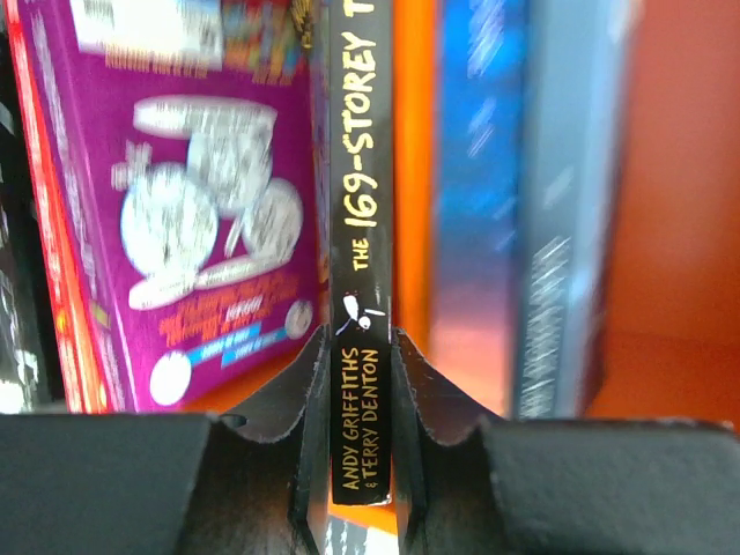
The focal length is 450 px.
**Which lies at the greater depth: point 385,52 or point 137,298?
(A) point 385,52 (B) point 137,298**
(B)

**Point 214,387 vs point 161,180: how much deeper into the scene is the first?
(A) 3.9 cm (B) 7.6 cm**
(A)

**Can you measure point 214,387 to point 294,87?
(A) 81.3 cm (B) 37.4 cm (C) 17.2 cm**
(C)

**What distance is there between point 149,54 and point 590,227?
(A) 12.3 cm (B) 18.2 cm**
(B)

